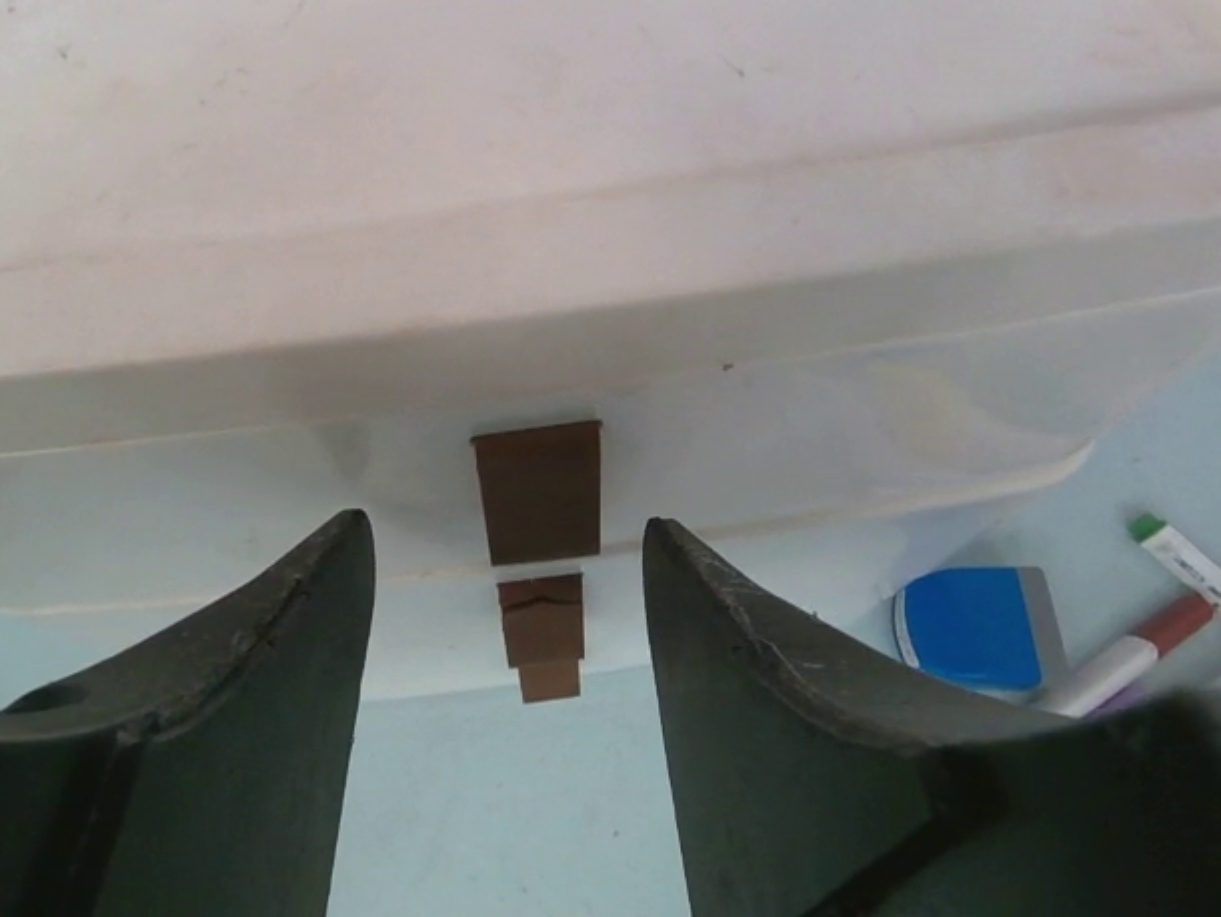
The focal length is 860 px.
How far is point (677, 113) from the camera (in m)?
0.12
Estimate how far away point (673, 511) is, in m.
0.18
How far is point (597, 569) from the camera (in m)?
0.20
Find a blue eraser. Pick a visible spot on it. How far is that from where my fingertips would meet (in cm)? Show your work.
Where the fingertips would meet: pixel (500, 542), depth ≈ 14.9 cm
Blue eraser: pixel (967, 611), depth ≈ 31.3 cm
Forward = object depth − fingertip depth = 31.3 − 14.9 = 16.4 cm
Right of the fingertips ≈ 16.9 cm
Down from the fingertips ≈ 4.5 cm
Total distance = √(forward² + right² + down²) = √(16.4² + 16.9² + 4.5²) = 24.0 cm
